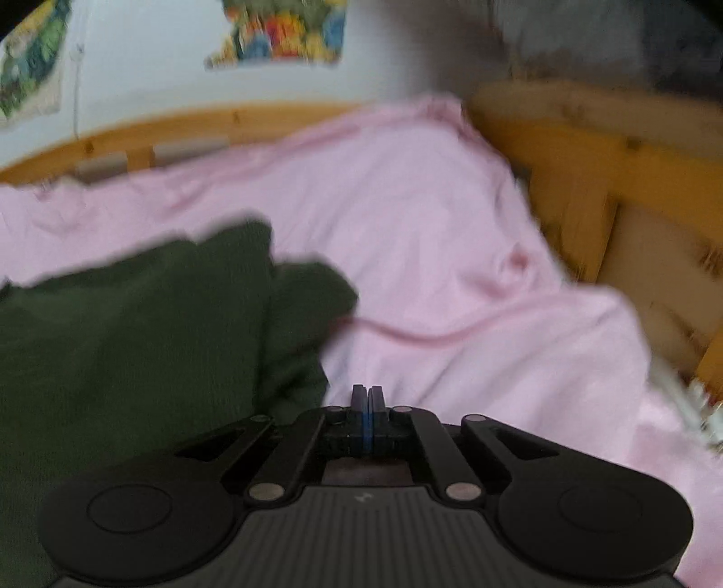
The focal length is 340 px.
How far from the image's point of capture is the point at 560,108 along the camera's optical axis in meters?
0.31

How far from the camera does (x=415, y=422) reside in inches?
3.52

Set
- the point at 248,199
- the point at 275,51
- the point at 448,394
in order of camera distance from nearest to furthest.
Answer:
the point at 448,394 < the point at 248,199 < the point at 275,51

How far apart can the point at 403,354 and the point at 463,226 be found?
13.6 cm

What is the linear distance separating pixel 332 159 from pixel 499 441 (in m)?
0.40

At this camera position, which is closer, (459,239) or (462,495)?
(462,495)

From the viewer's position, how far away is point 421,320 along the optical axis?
0.20m

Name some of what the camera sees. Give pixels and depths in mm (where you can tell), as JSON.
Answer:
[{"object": "garment", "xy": [135, 339]}, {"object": "white wall", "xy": [173, 56], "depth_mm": 398}, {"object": "pink sheet", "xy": [452, 271], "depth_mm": 232}]

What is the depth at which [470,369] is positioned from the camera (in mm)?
165

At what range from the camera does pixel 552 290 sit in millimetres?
193

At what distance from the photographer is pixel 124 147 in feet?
1.33

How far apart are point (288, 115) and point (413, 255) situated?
38.4 cm

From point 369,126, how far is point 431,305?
366 mm

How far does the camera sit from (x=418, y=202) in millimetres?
288

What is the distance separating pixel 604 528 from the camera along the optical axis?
0.04 meters

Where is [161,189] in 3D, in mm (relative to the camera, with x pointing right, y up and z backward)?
(-316, 188, -425)

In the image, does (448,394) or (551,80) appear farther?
(551,80)

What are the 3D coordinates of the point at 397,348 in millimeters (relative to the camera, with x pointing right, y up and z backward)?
(19, -21, -191)
